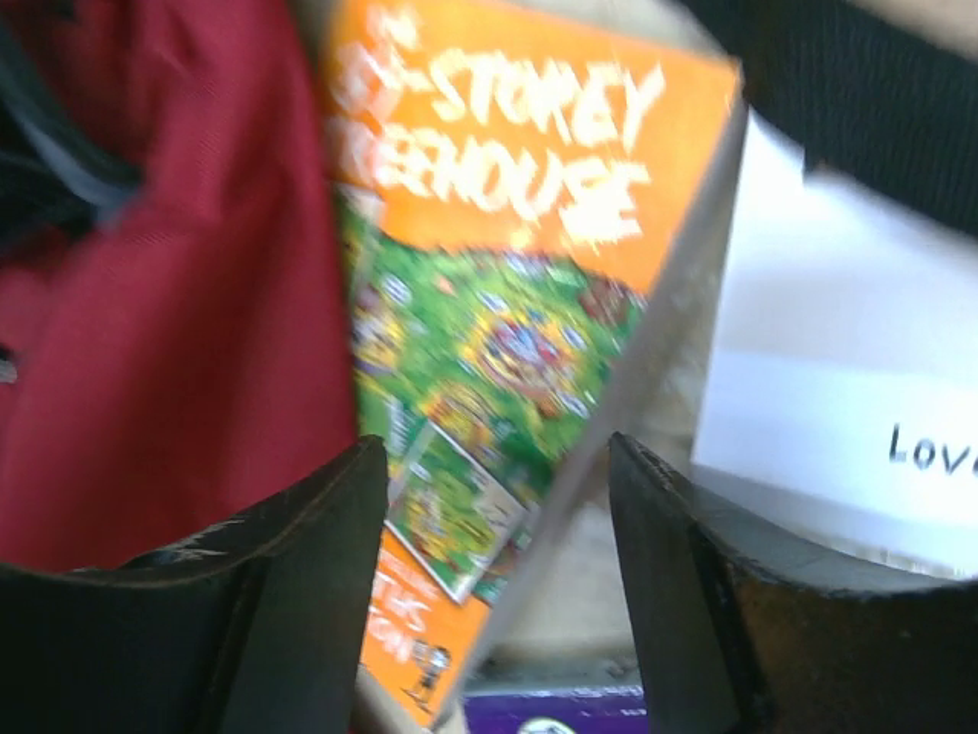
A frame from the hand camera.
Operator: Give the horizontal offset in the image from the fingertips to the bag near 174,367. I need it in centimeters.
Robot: left 10.3 centimeters
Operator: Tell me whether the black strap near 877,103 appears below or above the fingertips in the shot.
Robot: above
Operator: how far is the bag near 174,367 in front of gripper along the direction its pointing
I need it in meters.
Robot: 0.043 meters
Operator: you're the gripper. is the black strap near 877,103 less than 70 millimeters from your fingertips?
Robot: nope
